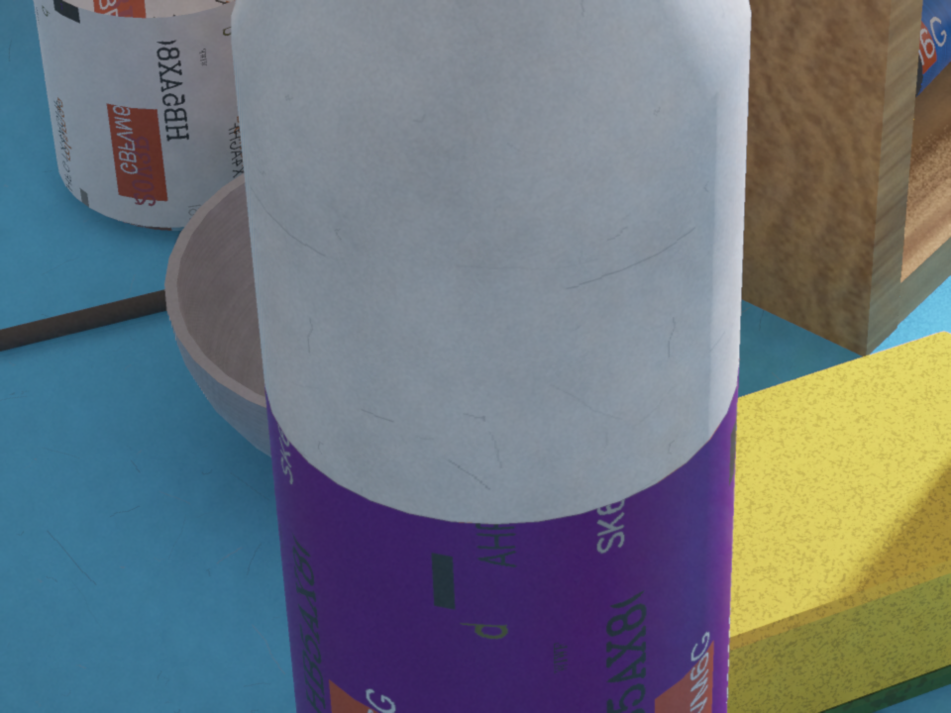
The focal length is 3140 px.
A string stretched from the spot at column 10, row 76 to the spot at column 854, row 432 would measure 12 inches.
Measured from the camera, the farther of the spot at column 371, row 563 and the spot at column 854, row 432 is the spot at column 854, row 432.
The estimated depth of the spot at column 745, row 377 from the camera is 32 inches.
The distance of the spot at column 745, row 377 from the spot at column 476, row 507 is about 11 inches.
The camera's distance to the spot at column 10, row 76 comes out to 36 inches.
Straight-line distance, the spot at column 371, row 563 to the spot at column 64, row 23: 12 inches.
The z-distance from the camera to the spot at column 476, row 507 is 22 inches.
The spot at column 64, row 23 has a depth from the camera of 32 inches.
